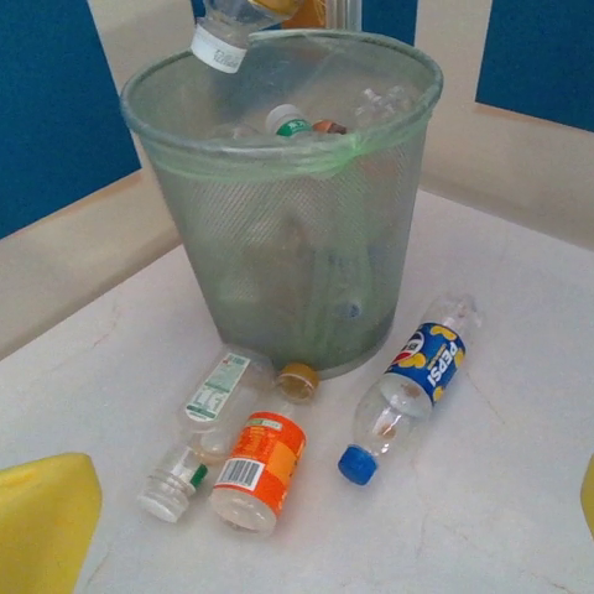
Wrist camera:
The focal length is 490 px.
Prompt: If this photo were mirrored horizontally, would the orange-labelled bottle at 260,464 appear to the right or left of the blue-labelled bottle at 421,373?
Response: Right

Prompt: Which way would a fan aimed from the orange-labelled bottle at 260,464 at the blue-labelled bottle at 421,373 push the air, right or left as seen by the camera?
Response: Right

